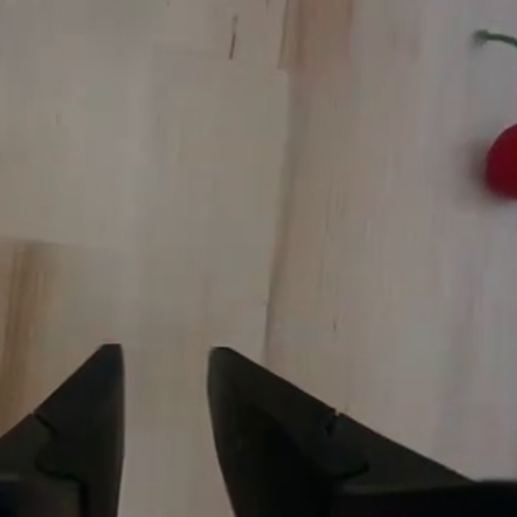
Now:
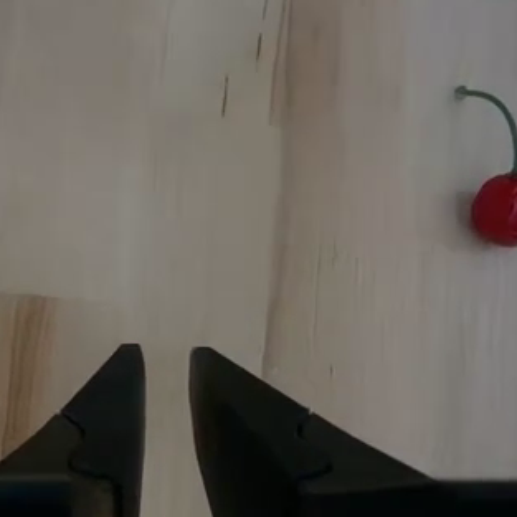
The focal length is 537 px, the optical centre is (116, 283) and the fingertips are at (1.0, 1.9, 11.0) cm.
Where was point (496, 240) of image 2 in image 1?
[511, 193]
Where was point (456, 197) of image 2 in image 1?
[472, 145]
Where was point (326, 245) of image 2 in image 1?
[335, 197]
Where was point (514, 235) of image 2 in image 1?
out of view
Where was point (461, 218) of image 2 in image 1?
[476, 168]
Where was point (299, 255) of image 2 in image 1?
[307, 207]
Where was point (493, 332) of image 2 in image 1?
[503, 289]
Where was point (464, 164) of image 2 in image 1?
[481, 111]
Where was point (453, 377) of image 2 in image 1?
[460, 335]
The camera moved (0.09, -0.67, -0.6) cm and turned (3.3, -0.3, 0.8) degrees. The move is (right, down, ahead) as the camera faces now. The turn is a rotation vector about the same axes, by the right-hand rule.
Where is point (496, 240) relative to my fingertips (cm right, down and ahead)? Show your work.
In image 1: (511, 193)
Lens distortion: small
With the camera's turn undone = (511, 193) rotated by (-3.3, 0.3, -0.8) degrees = (511, 219)
Shift in y = 219 − 240 = -21 px
Pixels from centre = 219 − 283 = -64 px
Depth = (focal length × move down − pixels from centre × move ahead) / shift = (537 × (-0.67) − (-64) × (-0.6)) / (-21) = (-359.79 − 38.4) / (-21) = -398.19 / (-21) = 19.0 cm
Right of the camera ≈ 13.6 cm
Down from the camera ≈ -1.5 cm
From the fingertips = (right, down, depth) − fingertips = (13.6, -1.5, 19.0) − (1.0, 1.9, 11.0) = (12.6, -3.4, 8.0) cm
Between the fingers? no
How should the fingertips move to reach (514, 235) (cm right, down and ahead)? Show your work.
In image 1: out of view, so can't triangulate
Depth ≈ 17.8 cm
Right of the camera ≈ 13.4 cm
Down from the camera ≈ -1.6 cm
From the fingertips = (right, down, depth) − fingertips = (13.4, -1.6, 17.8) − (1.0, 1.9, 11.0) = (12.4, -3.5, 6.8) cm
Between the fingers? no
